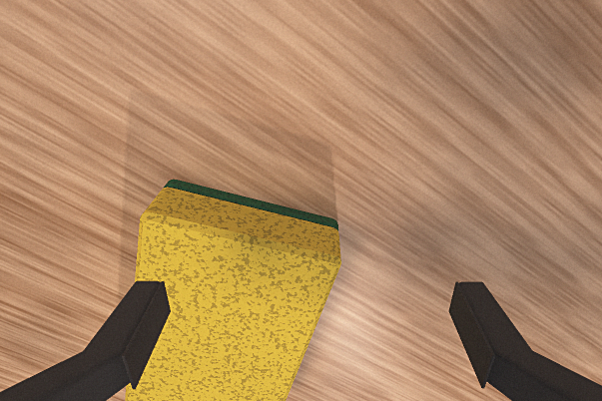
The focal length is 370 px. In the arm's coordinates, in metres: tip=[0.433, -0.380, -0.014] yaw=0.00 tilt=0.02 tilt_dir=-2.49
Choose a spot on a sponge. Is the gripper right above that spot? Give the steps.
Sponge: at (231, 301)
Where the gripper would land: (313, 179)
Error right in the picture ≈ -0.031 m
Error up in the picture ≈ -0.039 m
Picture right, in the arm's axes = (cos(yaw), sin(yaw)) = (cos(0.00), sin(0.00)) = (1.000, 0.000)
Picture up, in the arm's axes = (-sin(yaw), cos(yaw)) = (0.000, 1.000)
Move = error right × picture right + error up × picture up = -0.031 × (1.000, 0.000) + (-0.039) × (0.000, 1.000) = (-0.031, -0.039) m
New position = tip + move = (0.433, -0.380) + (-0.031, -0.039) = (0.402, -0.419) m
Length of the move = √((-0.031)² + (-0.039)²) = 0.050 m
Lined up (within 0.02 m)? 0.050 ≥ 0.02, so no
